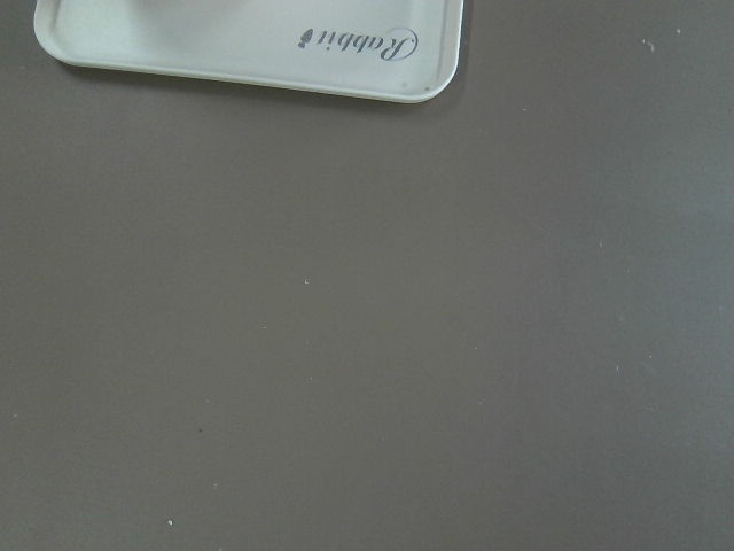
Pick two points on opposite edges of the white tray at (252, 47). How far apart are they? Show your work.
True size ≈ 29.9 cm
Opposite edges: (46, 51), (459, 51)
Size in pixels = 459 - 46 = 413 px
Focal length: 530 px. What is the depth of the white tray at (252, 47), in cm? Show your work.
Depth = focal length * true size / size in pixels = 530 * 29.9 / 413 = 38.4 cm
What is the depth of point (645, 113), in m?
0.395
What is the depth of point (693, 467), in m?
0.361
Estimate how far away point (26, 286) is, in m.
0.367
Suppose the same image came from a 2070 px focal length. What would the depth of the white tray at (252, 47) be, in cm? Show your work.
Depth = focal length * true size / size in pixels = 2070 * 29.9 / 413 = 149.9 cm
